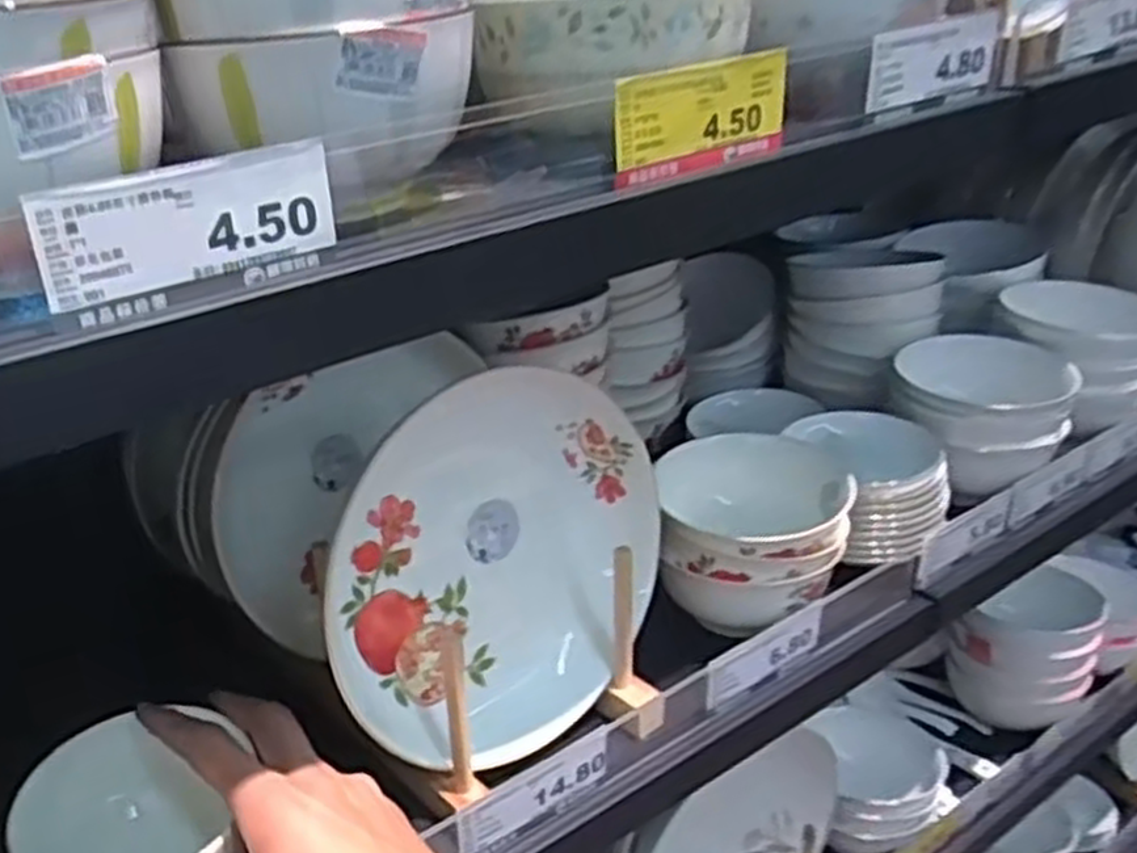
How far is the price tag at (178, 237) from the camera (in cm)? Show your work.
Opposite edges: (34, 258), (332, 197)
Physical span ≈ 9.0 cm
Span in the image = sqrt((332 - 34)^2 + (258 - 197)^2) = 304 px
Focal length ≈ 980 px
Distance = focal length * physical span / span in the image = 980 * 9.0 / 304 = 29.0 cm
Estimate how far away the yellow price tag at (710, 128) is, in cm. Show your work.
Opposite edges: (614, 137), (785, 101)
Physical span ≈ 6.8 cm
Span in the image = sqrt((785 - 614)^2 + (137 - 101)^2) = 175 px
Distance = focal length * physical span / span in the image = 980 * 6.8 / 175 = 38.1 cm
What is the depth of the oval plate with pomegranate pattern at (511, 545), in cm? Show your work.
Opposite edges: (491, 369), (491, 772)
Physical span ≈ 20.7 cm
Span in the image = 772 - 369 = 403 px
Distance = focal length * physical span / span in the image = 980 * 20.7 / 403 = 50.3 cm
